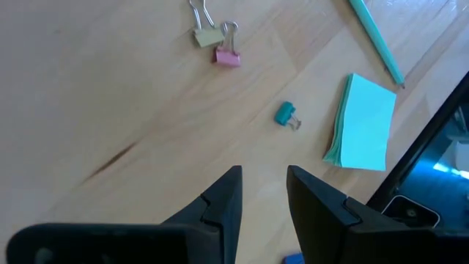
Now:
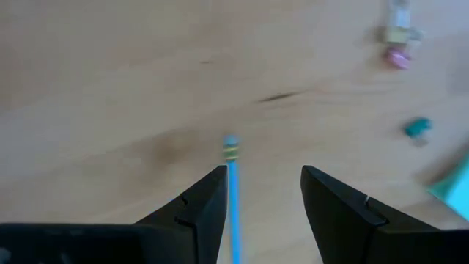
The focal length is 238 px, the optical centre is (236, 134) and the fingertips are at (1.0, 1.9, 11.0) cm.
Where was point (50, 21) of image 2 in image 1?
out of view
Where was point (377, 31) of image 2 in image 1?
[191, 37]
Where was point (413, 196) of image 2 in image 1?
[317, 172]
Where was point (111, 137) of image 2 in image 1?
out of view
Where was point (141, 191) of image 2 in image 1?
out of view
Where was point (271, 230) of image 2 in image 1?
out of view
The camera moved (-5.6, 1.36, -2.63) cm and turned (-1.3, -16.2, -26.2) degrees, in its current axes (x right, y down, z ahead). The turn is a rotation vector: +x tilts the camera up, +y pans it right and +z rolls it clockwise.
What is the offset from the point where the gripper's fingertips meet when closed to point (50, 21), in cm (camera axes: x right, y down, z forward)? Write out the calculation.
Same point in image 1: out of view, so can't triangulate
Depth ≈ 13.4 cm
Right of the camera = (x - centre x) · depth / focal length = (50 - 236) · 13.4 / 238 = -10.5 cm
Down from the camera = (y - centre y) · depth / focal length = (21 - 134) · 13.4 / 238 = -6.4 cm
Offset = (right, down, depth) - fingertips = (-10.5, -6.4, 13.4) - (1.0, 1.9, 11.0) = (-11.5, -8.3, 2.4) cm
Would closing now pinch that exact spot? no
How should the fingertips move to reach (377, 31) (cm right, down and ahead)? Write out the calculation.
Same point in image 1: (191, 37)
Lens distortion: small
Without the rotation = (191, 37) rotated by (1.3, 16.2, 26.2) degrees = (306, 35)
Shift in x = 306 - 377 = -71 px
Pixels from centre = 306 - 236 = 70 px
Depth = (focal length · move right - pixels from centre · move ahead) / shift = (238 · (-5.6) - 70 · (-2.63)) / (-71) = (-1332.8 - (-184.1)) / (-71) = -1148.7 / (-71) = 16.2 cm
Right of the camera = (x - centre x) · depth / focal length = (377 - 236) · 16.2 / 238 = 9.6 cm
Down from the camera = (y - centre y) · depth / focal length = (31 - 134) · 16.2 / 238 = -7.0 cm
Offset = (right, down, depth) - fingertips = (9.6, -7.0, 16.2) - (1.0, 1.9, 11.0) = (8.6, -8.9, 5.2) cm
Would closing now pinch that exact spot? no
